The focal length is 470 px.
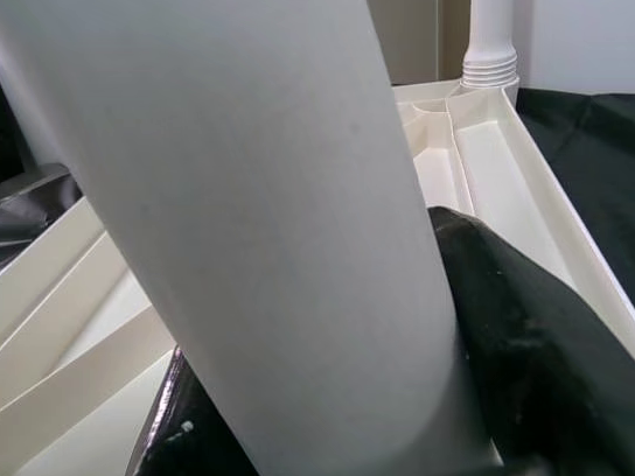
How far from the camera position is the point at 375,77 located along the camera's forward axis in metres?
0.058

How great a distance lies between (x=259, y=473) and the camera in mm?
63

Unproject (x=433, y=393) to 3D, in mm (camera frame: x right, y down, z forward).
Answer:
(15, 20, 60)

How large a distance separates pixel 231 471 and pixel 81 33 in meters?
0.057

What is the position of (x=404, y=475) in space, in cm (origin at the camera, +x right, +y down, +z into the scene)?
(1.1, 3.1, 6.2)

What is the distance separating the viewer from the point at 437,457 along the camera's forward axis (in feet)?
0.206

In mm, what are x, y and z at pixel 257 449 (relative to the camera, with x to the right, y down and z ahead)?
(-8, 27, 61)

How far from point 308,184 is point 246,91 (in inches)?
0.52

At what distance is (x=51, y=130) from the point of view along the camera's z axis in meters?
0.062

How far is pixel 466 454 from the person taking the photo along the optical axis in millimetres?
65

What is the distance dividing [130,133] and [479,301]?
0.048 metres

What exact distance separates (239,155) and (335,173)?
0.44 inches

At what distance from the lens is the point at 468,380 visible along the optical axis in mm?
64

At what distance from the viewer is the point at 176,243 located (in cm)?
5.5

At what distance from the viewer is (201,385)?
0.200ft

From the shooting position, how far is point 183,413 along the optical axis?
2.31 inches

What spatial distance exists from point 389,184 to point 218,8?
2.8 centimetres
